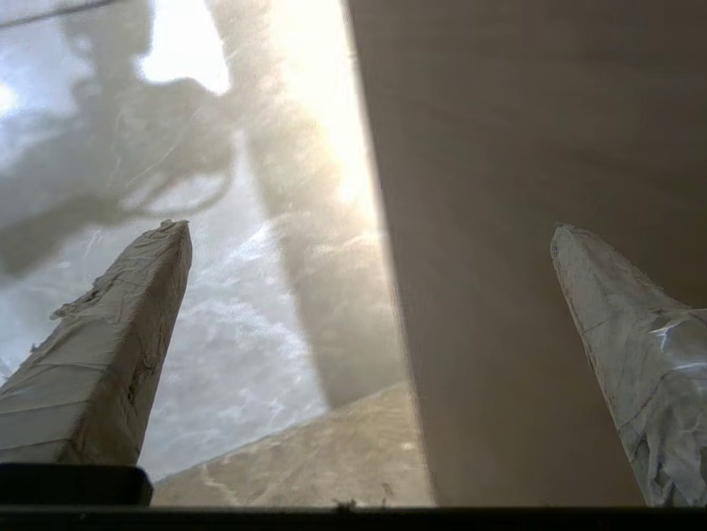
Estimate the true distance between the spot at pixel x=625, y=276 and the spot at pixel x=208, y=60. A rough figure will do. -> 0.40 metres.
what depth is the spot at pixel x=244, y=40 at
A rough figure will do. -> 0.41 metres.
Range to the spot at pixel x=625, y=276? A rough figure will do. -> 0.10 metres.
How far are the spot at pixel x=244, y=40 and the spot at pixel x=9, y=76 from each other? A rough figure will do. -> 0.19 metres.
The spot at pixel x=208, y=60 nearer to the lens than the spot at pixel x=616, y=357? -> No.
